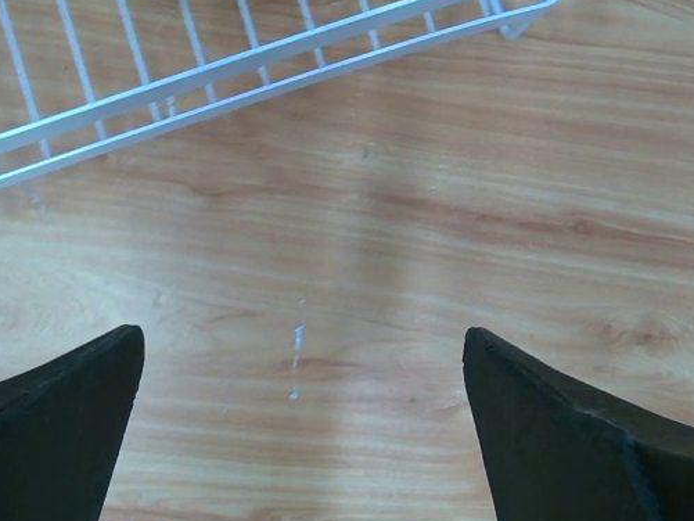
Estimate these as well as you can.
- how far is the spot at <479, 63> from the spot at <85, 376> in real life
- 0.256 m
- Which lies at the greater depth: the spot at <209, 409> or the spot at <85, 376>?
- the spot at <209, 409>
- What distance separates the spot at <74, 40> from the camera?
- 0.280 m
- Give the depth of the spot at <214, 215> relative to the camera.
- 0.288 m
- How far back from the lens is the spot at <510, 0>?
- 0.292 m
